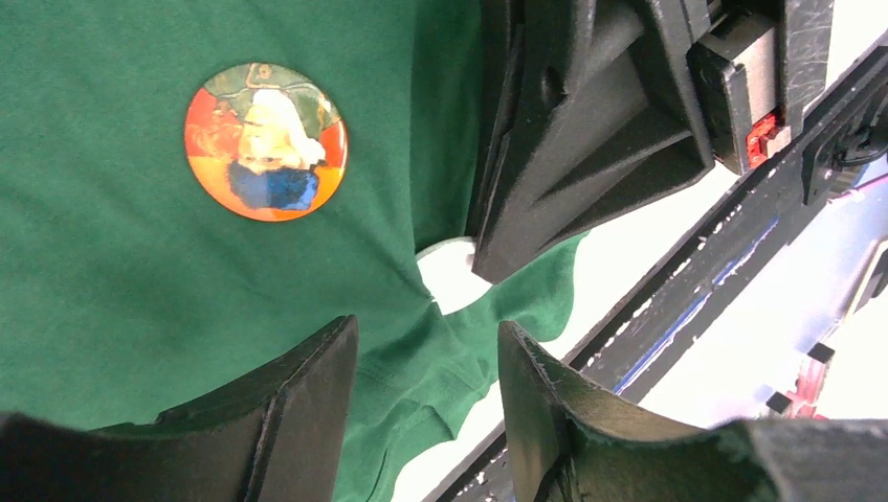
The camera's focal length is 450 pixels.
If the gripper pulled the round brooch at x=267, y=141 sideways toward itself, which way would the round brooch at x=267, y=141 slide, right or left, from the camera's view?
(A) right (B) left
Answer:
(A)
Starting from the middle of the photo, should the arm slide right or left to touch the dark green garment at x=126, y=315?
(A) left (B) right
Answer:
(A)
